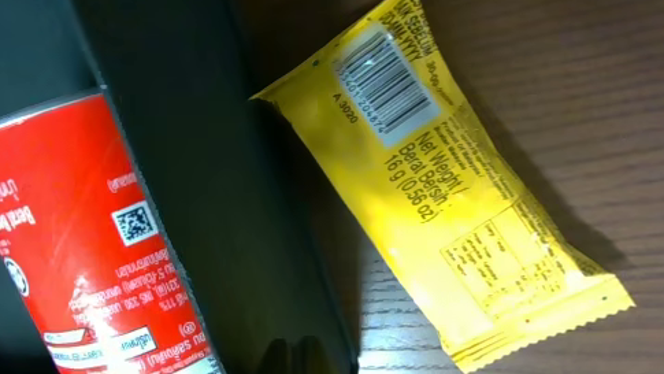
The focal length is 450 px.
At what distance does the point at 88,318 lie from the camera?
9.4cm

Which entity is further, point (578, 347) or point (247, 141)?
point (578, 347)

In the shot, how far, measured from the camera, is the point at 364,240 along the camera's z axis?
15.8 centimetres

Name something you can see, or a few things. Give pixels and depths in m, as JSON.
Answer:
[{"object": "red can", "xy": [96, 265], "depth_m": 0.092}, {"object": "yellow packet", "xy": [473, 197], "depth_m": 0.131}]

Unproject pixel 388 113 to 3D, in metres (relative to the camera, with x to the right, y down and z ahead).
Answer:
(0.015, -0.021, 0.128)

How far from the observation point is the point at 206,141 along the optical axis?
99 mm

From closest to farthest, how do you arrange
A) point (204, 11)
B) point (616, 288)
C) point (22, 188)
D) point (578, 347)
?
point (22, 188) → point (204, 11) → point (616, 288) → point (578, 347)

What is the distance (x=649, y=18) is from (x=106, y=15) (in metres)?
0.14

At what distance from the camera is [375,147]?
0.13 metres

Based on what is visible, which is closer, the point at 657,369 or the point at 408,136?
the point at 408,136

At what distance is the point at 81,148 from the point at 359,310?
0.11 m

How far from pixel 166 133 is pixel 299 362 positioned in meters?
0.05

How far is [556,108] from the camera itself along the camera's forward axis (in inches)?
5.52

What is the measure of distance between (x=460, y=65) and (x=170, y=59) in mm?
87

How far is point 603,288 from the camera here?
0.14 metres

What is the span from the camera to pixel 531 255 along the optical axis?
5.31 inches

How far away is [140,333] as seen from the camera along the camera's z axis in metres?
0.10

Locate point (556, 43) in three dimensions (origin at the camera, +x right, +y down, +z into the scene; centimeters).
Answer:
(6.4, -4.1, 13.6)
